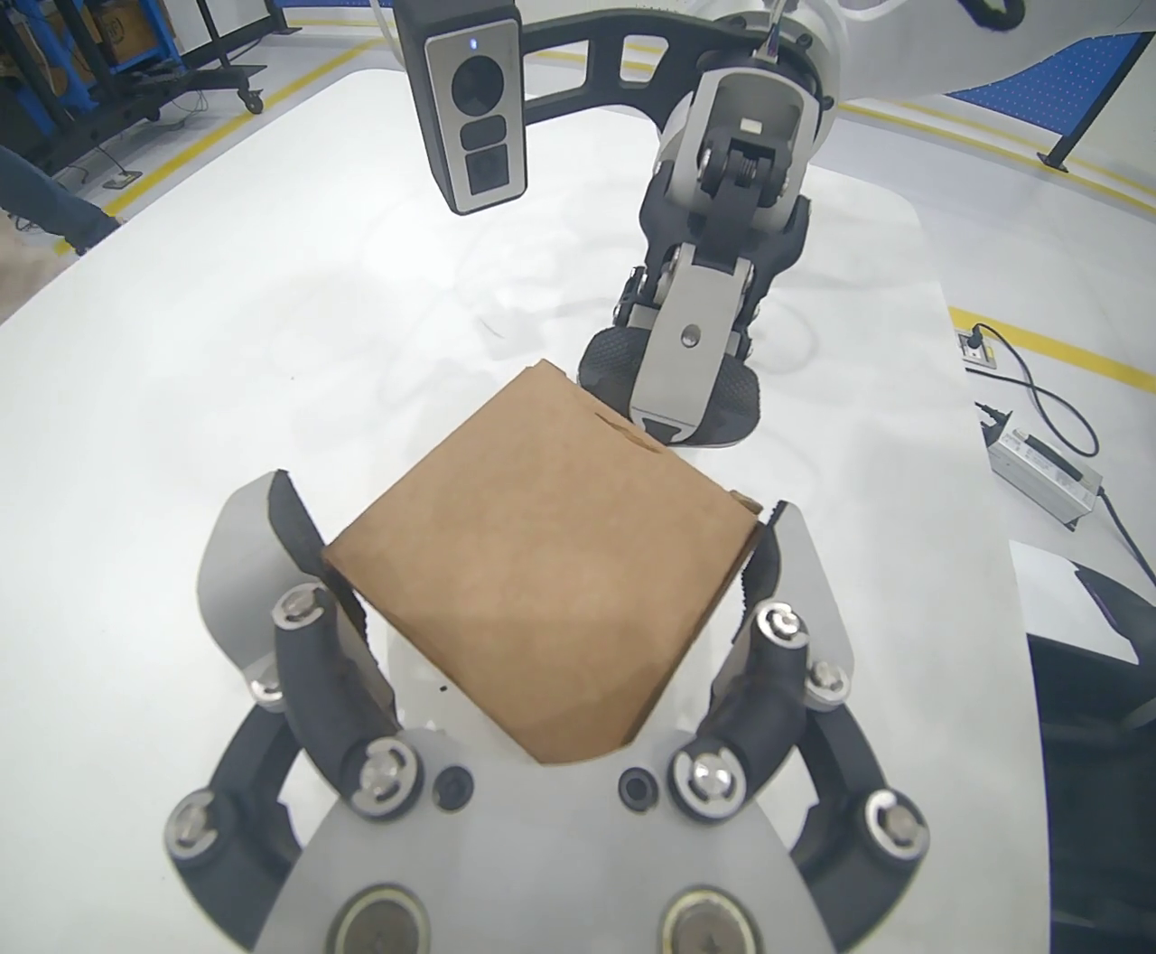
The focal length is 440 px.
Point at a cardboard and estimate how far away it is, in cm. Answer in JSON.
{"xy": [552, 555], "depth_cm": 10.4}
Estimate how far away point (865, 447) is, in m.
0.235
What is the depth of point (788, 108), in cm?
12.6
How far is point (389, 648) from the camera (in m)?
0.166
